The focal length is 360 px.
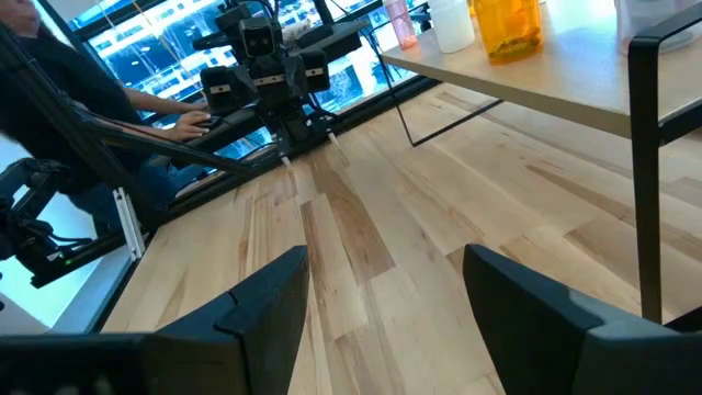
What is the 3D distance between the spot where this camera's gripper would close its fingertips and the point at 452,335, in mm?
191

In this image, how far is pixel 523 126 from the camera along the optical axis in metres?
0.471

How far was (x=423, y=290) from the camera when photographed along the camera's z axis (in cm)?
31.5

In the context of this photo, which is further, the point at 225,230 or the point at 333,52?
the point at 333,52

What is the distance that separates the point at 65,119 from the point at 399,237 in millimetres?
633

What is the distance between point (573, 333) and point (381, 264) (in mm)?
307

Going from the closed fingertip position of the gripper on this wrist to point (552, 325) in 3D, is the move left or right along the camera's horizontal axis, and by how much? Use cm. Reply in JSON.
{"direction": "right", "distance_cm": 2.6}

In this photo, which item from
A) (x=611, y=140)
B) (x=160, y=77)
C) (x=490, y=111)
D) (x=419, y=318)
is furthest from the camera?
(x=160, y=77)

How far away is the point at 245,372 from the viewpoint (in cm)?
6.0

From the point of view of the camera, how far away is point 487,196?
0.385 m

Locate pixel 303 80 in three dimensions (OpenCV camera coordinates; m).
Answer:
(-0.082, -0.176, 0.529)

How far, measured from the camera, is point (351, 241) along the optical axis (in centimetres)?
41.7

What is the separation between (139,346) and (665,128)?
17.9 cm

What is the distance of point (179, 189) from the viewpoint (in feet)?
2.793

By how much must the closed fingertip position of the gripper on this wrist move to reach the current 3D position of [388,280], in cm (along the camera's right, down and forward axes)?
(1.9, 6.0, 23.3)

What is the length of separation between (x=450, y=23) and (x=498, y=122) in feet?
0.741

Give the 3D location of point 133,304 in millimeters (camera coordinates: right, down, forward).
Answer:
(-325, 153, 509)

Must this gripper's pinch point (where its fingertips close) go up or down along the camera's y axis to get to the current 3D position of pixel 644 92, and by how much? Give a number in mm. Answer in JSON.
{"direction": "up", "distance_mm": 58}

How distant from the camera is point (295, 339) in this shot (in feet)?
0.294

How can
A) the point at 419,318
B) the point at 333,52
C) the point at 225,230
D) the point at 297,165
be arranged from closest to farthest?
the point at 419,318
the point at 225,230
the point at 297,165
the point at 333,52

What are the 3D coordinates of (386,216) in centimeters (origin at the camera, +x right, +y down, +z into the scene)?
(3.5, 2.2, 43.0)

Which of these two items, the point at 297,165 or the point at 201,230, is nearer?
the point at 201,230

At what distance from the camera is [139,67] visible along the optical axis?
1.839 m

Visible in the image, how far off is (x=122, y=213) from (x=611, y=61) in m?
0.777

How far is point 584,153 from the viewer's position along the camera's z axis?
0.379 metres

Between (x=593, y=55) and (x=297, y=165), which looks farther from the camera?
(x=297, y=165)

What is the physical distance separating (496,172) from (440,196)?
0.070m
